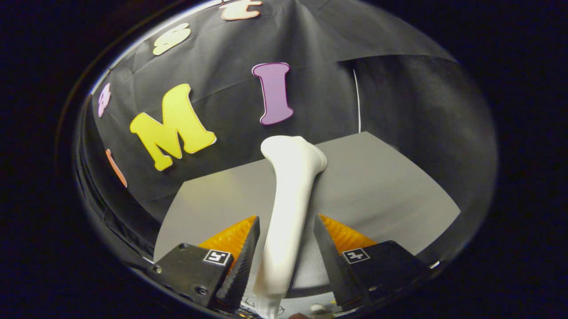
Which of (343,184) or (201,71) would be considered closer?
(343,184)

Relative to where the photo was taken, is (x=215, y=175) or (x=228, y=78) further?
(x=228, y=78)

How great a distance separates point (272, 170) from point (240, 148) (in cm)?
36.0

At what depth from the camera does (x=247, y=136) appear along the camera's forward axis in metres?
0.578

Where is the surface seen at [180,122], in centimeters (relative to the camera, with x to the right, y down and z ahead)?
(-40.3, -17.1, 40.3)

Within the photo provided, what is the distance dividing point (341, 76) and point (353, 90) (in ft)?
0.261

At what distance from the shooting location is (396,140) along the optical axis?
38.7 centimetres

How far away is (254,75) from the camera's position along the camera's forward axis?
436 mm

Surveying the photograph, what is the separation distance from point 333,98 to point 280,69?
25.9 centimetres

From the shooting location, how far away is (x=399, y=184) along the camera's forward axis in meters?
0.164

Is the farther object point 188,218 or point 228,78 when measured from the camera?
point 228,78

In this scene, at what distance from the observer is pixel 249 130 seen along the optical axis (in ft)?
1.860

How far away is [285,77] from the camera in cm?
48.9

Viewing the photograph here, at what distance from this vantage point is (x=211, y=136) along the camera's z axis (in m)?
0.498

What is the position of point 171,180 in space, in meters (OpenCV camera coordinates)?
(-0.552, 0.101, 0.504)

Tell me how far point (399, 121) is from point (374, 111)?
0.424 ft

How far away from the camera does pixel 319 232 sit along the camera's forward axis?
120 mm

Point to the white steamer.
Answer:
(288, 199)
